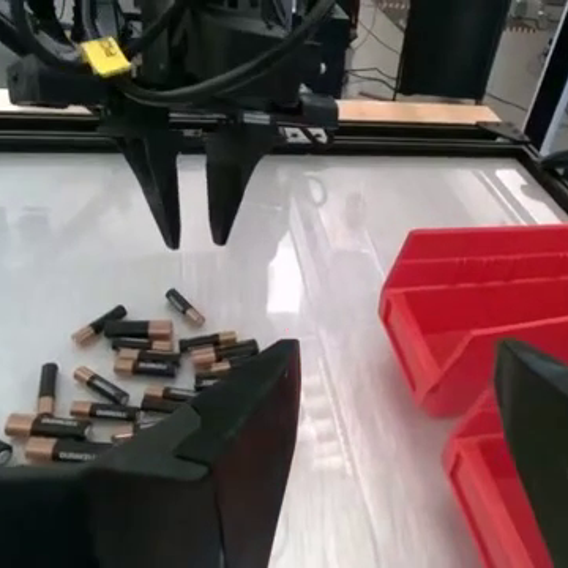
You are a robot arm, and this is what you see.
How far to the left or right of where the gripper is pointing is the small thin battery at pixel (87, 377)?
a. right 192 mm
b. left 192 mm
b. left 192 mm
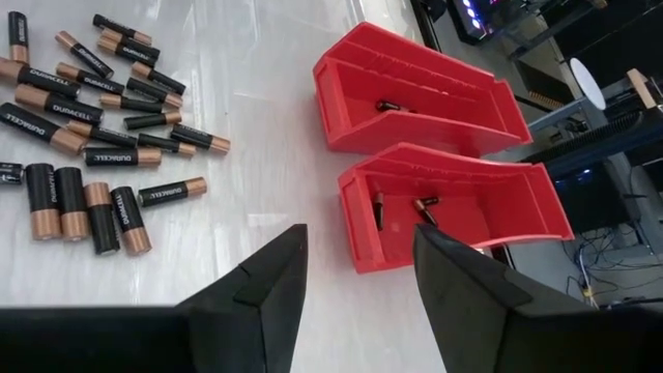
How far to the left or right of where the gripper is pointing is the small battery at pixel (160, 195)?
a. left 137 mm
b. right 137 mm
a. left 137 mm
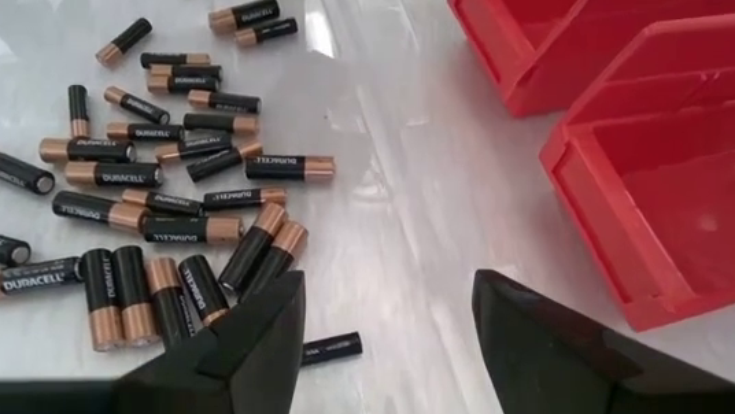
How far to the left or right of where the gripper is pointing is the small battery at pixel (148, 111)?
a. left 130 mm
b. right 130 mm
a. left 130 mm
